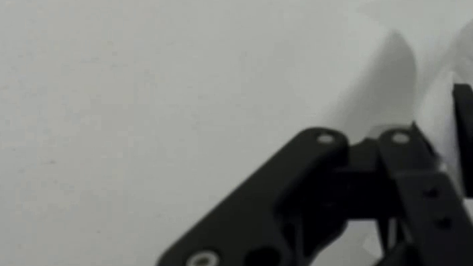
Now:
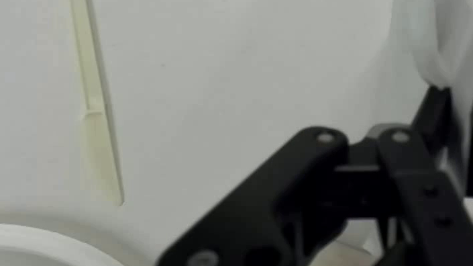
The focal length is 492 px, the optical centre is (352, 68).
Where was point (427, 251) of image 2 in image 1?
on the gripper
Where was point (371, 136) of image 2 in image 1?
on the gripper
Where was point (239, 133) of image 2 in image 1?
hidden
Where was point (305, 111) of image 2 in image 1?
hidden
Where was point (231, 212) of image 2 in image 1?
on the gripper
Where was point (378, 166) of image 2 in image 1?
on the gripper
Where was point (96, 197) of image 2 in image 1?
out of view
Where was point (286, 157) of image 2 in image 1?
on the gripper
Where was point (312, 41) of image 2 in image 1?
[300, 102]
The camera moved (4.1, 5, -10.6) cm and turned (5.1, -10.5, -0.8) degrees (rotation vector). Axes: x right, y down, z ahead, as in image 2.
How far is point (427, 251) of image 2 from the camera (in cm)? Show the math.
Match in image 1: it moves with the camera, so can't triangulate
Estimated depth ≈ 8.0 cm
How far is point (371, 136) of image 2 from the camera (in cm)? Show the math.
Match in image 1: it moves with the camera, so can't triangulate
Estimated depth ≈ 13.2 cm
